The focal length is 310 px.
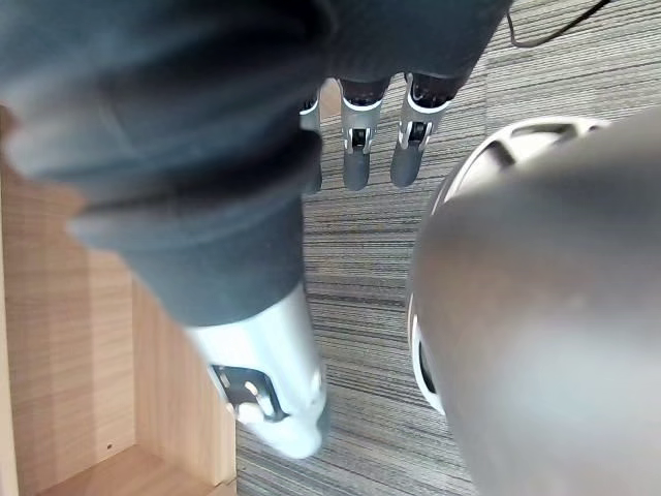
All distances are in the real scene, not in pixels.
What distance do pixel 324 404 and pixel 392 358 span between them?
23.02 inches

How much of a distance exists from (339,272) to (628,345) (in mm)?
633

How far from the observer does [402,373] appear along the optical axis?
623mm

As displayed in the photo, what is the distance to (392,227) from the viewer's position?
0.62 metres

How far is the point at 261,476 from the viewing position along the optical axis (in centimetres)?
81.6

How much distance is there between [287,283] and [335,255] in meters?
0.63

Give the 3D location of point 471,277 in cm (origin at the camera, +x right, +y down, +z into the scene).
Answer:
(5.0, 0.6, 10.4)

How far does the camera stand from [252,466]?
83.3 centimetres

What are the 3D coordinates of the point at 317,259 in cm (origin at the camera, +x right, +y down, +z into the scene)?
(-0.9, 0.2, 71.8)

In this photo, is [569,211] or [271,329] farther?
[569,211]

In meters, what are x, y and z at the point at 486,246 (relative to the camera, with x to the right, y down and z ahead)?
(0.055, -0.004, 0.104)

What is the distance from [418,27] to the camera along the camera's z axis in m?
0.06

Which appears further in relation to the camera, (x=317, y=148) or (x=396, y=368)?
(x=396, y=368)

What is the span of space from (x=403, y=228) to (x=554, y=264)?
1.769 ft

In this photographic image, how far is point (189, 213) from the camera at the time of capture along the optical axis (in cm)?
4.5

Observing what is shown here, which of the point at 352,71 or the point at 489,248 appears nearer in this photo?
the point at 352,71

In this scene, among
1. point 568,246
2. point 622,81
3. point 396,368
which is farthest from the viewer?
point 396,368

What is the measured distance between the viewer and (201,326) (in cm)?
5.7

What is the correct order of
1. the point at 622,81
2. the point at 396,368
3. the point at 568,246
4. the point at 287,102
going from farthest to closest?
the point at 396,368 → the point at 622,81 → the point at 568,246 → the point at 287,102

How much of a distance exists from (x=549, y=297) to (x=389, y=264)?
0.56 metres

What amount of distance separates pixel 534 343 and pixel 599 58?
1.964 feet

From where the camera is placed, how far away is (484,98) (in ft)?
1.74

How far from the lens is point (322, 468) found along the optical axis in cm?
72.2
